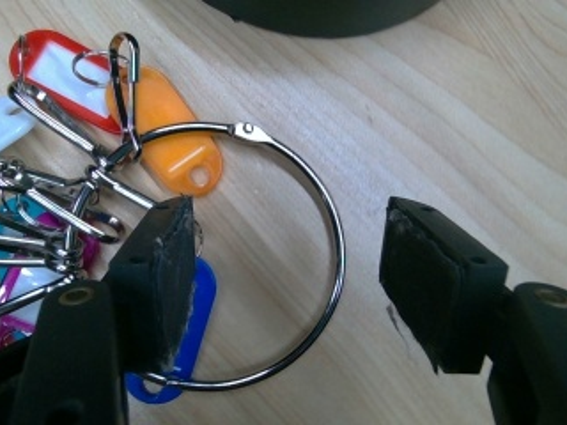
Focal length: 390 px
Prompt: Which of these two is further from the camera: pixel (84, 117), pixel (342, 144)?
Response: The more distant is pixel (342, 144).

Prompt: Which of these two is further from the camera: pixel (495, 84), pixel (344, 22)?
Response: The more distant is pixel (495, 84).

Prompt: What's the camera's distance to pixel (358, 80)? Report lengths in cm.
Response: Somewhere near 14.2 centimeters.

